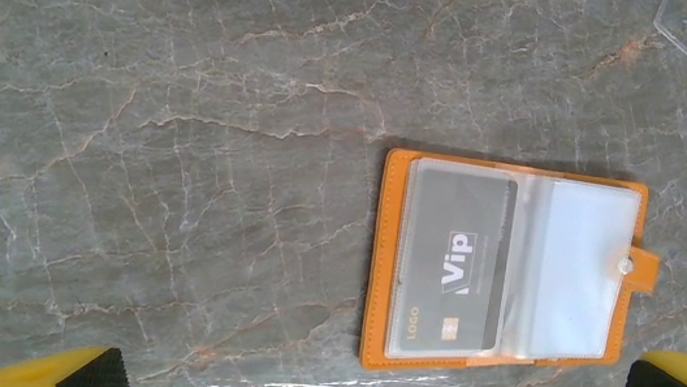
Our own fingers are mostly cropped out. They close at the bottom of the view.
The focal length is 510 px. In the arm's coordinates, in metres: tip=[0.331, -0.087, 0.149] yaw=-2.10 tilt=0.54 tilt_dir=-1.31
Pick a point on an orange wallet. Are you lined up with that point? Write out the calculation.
Orange wallet: pixel (638, 276)
Where the gripper would land: (255, 242)
Error right in the picture ≈ 0.200 m
Error up in the picture ≈ -0.033 m
Picture right, in the arm's axes = (cos(yaw), sin(yaw)) = (cos(-2.10), sin(-2.10)) = (-0.505, -0.863)
Picture up, in the arm's axes = (-sin(yaw), cos(yaw)) = (0.863, -0.505)
Move = error right * picture right + error up * picture up = 0.200 * (-0.505, -0.863) + (-0.033) * (0.863, -0.505) = (-0.129, -0.156) m
Target = tip + move = (0.331, -0.087) + (-0.129, -0.156) = (0.202, -0.243) m
Distance to move = sqrt((-0.129)^2 + (-0.156)^2) = 0.202 m
Lined up (within 0.02 m)? 0.202 >= 0.02, so no
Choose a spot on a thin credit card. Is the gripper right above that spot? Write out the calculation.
Thin credit card: pixel (456, 237)
Where the gripper would land: (255, 242)
Error right in the picture ≈ 0.092 m
Error up in the picture ≈ -0.003 m
Picture right, in the arm's axes = (cos(yaw), sin(yaw)) = (cos(-2.10), sin(-2.10)) = (-0.505, -0.863)
Picture up, in the arm's axes = (-sin(yaw), cos(yaw)) = (0.863, -0.505)
Move = error right * picture right + error up * picture up = 0.092 * (-0.505, -0.863) + (-0.003) * (0.863, -0.505) = (-0.049, -0.078) m
Target = tip + move = (0.331, -0.087) + (-0.049, -0.078) = (0.282, -0.165) m
Distance to move = sqrt((-0.049)^2 + (-0.078)^2) = 0.092 m
Lined up (within 0.02 m)? 0.092 >= 0.02, so no
